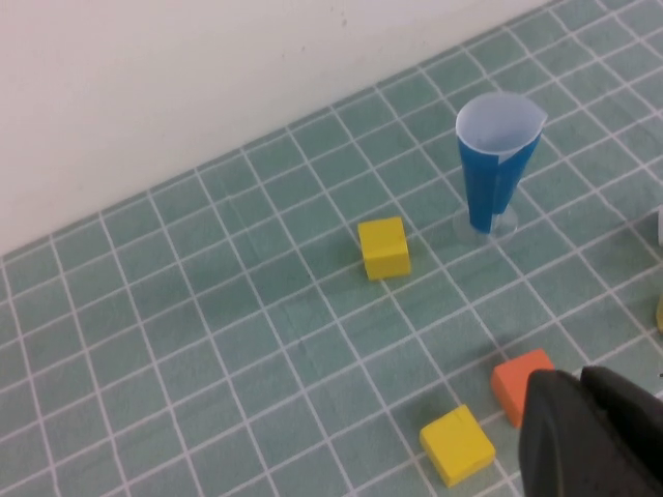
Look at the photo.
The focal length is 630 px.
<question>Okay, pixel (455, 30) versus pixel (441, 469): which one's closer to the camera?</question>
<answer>pixel (441, 469)</answer>
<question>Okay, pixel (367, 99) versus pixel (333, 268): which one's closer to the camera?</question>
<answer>pixel (333, 268)</answer>
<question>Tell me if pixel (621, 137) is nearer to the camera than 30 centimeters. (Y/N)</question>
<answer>N</answer>
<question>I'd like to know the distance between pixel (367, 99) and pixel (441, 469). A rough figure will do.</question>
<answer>37 centimeters</answer>
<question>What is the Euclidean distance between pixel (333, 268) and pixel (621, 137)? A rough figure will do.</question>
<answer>28 centimeters</answer>
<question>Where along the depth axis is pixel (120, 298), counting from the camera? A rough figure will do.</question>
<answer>56 centimeters</answer>
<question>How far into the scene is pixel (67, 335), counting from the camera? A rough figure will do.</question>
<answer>54 centimeters</answer>
